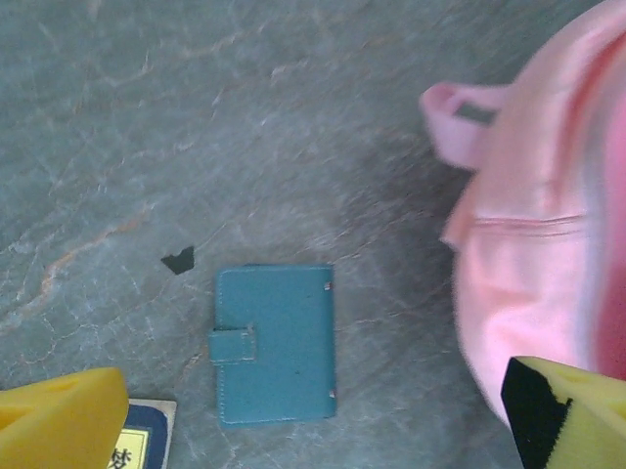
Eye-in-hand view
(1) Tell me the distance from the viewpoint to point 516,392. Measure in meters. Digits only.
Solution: 0.086
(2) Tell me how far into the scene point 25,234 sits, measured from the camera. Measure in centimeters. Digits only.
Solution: 24.8
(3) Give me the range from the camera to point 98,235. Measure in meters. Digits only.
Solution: 0.258
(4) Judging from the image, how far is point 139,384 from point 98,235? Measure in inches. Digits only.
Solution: 4.0
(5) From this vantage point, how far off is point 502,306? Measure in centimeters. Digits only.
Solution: 19.3
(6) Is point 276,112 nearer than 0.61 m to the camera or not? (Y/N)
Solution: Y
